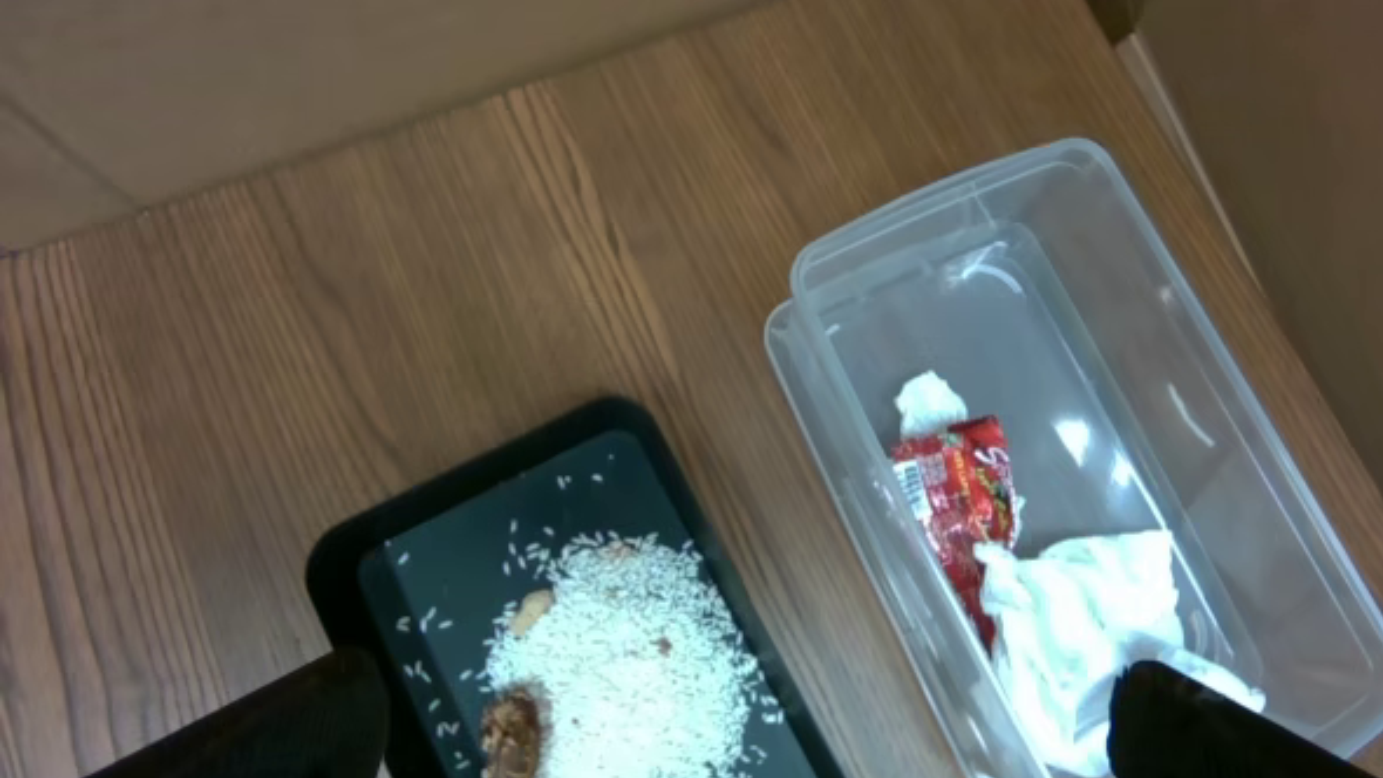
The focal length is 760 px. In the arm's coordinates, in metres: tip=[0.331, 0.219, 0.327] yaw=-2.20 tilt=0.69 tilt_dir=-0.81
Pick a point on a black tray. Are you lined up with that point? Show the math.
Black tray: at (439, 526)
Where the gripper would land if it went straight down: (663, 617)
Error right in the image ≈ -0.121 m
Error up in the image ≈ 0.047 m
Image right, in the arm's axes = (cos(yaw), sin(yaw)) = (cos(-2.20), sin(-2.20)) = (-0.589, -0.808)
Image up, in the arm's axes = (-sin(yaw), cos(yaw)) = (0.808, -0.589)
Move = error right × image right + error up × image up = -0.121 × (-0.589, -0.808) + 0.047 × (0.808, -0.589) = (0.109, 0.070) m
New position = tip + move = (0.331, 0.219) + (0.109, 0.070) = (0.440, 0.289) m
Length of the move = √(0.109² + 0.070²) = 0.130 m
Lined up (within 0.02 m)? 0.130 ≥ 0.02, so no
